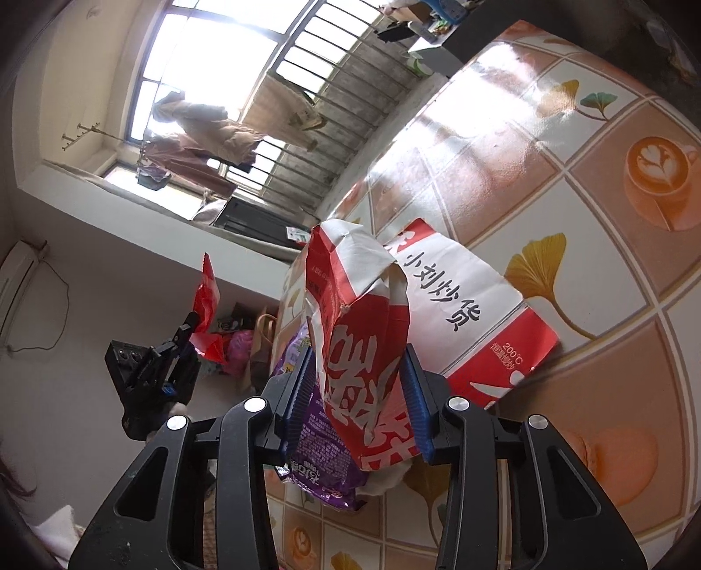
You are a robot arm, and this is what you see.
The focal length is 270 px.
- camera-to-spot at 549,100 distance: 13.7 centimeters.
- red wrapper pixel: 207,290
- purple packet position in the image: 319,443
